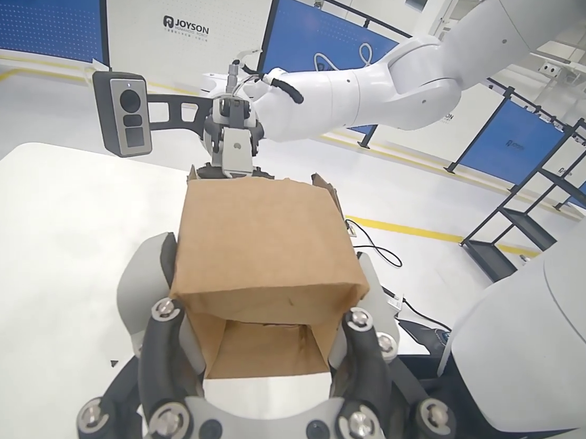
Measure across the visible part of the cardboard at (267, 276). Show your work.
Real size ≈ 7.2 cm
Edge pixels: (173, 279), (363, 273)
Size in pixels = sqrt((363 - 173)^2 + (279 - 273)^2) = 190 px
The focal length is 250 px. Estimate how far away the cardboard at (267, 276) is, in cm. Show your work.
Depth = focal length * real size / size in pixels = 250 * 7.2 / 190 = 9.5 cm
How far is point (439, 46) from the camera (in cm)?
28.8
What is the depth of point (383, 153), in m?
3.052
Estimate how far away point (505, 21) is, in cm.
23.6
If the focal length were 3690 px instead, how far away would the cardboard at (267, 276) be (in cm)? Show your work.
Depth = focal length * real size / size in pixels = 3690 * 7.2 / 190 = 139.8 cm
